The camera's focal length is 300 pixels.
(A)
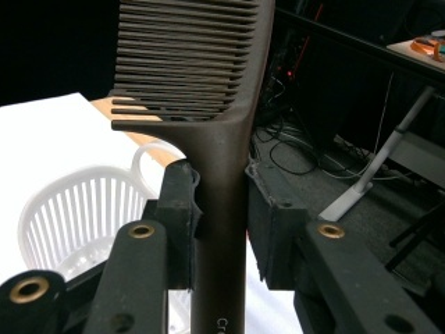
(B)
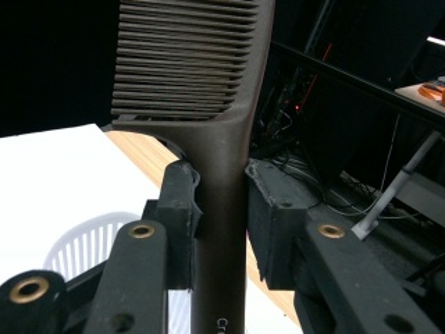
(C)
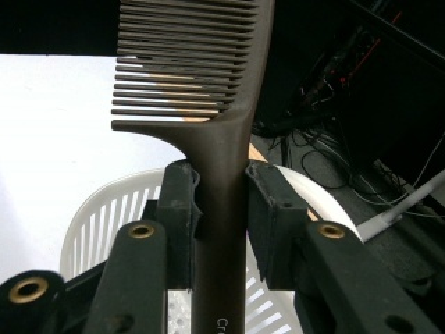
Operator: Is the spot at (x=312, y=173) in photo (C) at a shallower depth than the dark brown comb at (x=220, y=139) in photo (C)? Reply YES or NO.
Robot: NO
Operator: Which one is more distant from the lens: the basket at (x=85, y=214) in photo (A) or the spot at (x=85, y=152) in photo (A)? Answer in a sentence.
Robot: When the basket at (x=85, y=214) in photo (A) and the spot at (x=85, y=152) in photo (A) are compared by camera distance, the farther is the spot at (x=85, y=152) in photo (A).
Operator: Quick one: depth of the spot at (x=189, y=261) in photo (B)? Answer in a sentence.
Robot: Seen from the camera, the spot at (x=189, y=261) in photo (B) lies at a depth of 76 millimetres.
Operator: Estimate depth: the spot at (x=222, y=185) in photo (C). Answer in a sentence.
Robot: From where the picture was taken, the spot at (x=222, y=185) in photo (C) is about 93 millimetres away.
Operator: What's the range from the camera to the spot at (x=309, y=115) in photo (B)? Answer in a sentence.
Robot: The distance between the lens and the spot at (x=309, y=115) in photo (B) is 1796 millimetres.
